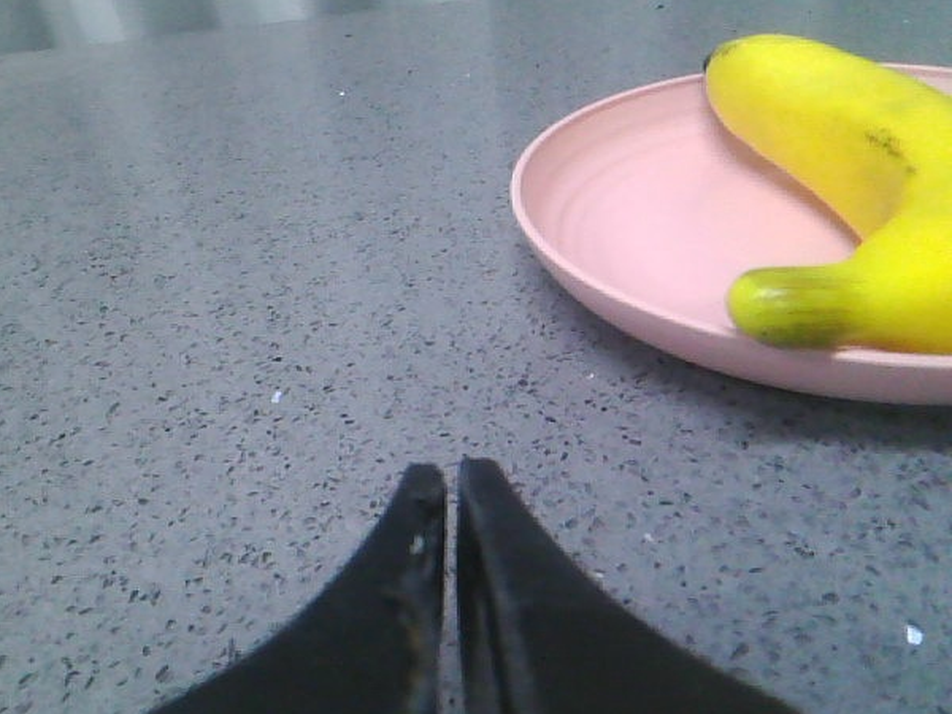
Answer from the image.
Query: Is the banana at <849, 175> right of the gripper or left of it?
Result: right
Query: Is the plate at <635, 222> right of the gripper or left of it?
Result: right
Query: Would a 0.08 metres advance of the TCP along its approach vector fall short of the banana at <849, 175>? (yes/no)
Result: Yes
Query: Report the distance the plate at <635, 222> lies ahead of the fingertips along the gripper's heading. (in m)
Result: 0.17
